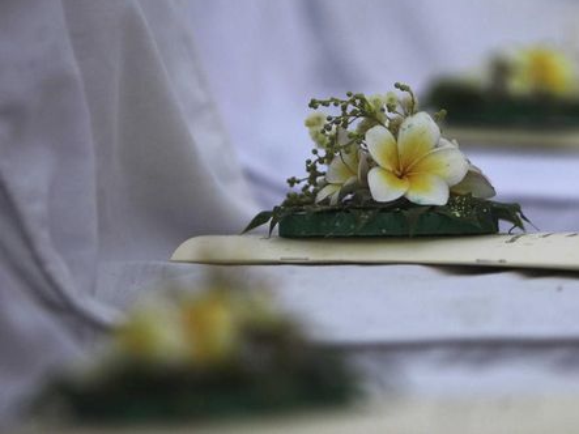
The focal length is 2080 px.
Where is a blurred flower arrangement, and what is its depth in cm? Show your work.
Position in the image: (200, 364)
Edge pixels: (46, 384), (339, 356)
Size in pixels = sqrt((339 - 46)**2 + (384 - 356)**2) = 294 px
Actual size ~ 9.3 cm
Depth = focal length * actual size / size in pixels = 2080 * 9.3 / 294 = 65.8 cm
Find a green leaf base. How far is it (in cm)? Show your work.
Position in the image: (386, 224)
Edge pixels: (279, 224), (496, 224)
Size in pixels = 496 - 279 = 217 px
Actual size ~ 9.2 cm
Depth = focal length * actual size / size in pixels = 2080 * 9.2 / 217 = 88.2 cm
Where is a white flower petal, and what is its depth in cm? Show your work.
Position in the image: (442, 165)
Edge pixels: (408, 169), (468, 165)
Size in pixels = sqrt((468 - 408)**2 + (169 - 165)**2) = 60 px
Actual size ~ 2.5 cm
Depth = focal length * actual size / size in pixels = 2080 * 2.5 / 60 = 86.7 cm
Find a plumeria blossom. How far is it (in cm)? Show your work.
Position in the image: (413, 162)
Edge pixels: (369, 152), (464, 175)
Size in pixels = sqrt((464 - 369)**2 + (175 - 152)**2) = 98 px
Actual size ~ 4.1 cm
Depth = focal length * actual size / size in pixels = 2080 * 4.1 / 98 = 87.0 cm
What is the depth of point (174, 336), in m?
0.654
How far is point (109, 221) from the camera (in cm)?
93.1
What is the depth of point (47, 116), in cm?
87.8
